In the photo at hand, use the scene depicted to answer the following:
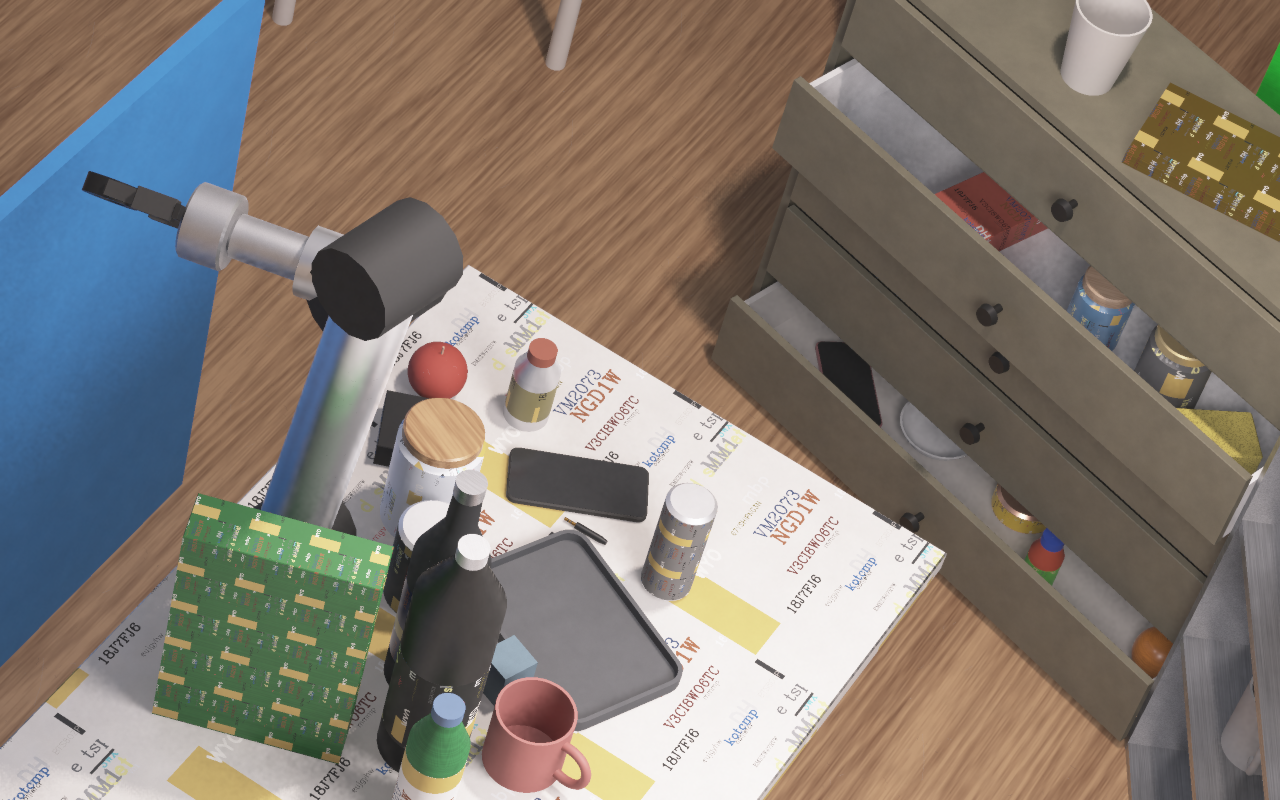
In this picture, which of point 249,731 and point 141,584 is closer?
point 249,731

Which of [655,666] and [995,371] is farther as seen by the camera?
[995,371]

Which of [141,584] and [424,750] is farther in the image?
[141,584]

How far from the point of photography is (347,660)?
11.580 feet

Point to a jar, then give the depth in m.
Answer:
(431, 455), 3.734 m

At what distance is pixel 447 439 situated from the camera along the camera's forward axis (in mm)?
3751

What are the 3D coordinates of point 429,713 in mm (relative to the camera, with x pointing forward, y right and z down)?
(3578, -198, 295)

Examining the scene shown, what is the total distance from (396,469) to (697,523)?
30.4 cm

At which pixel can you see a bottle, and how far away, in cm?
[533, 386], 391.4 cm

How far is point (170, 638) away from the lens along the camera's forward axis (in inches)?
139.94

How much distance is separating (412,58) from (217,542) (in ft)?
6.118

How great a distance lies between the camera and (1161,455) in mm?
4353

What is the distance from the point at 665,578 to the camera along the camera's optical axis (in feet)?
12.565

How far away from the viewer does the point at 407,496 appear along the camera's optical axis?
12.411 feet

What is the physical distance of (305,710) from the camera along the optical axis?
11.805 feet

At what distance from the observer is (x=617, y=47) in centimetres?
530.2

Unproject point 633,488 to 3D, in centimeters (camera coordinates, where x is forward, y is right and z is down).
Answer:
(393.7, -0.7, 9.2)

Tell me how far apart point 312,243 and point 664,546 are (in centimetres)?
52.0

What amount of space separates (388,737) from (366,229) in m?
0.579
